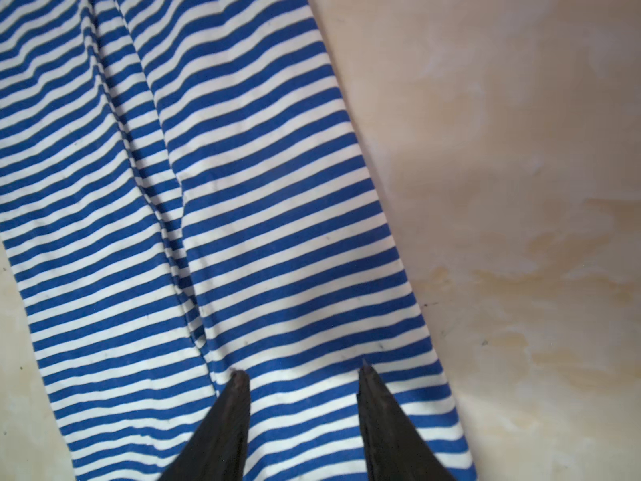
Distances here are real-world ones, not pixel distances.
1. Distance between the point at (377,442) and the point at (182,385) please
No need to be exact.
11 cm
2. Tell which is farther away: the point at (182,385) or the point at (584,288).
the point at (182,385)
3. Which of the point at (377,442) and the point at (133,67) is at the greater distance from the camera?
the point at (133,67)
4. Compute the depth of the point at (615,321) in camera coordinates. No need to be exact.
11 cm
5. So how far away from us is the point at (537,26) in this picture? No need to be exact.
10 cm
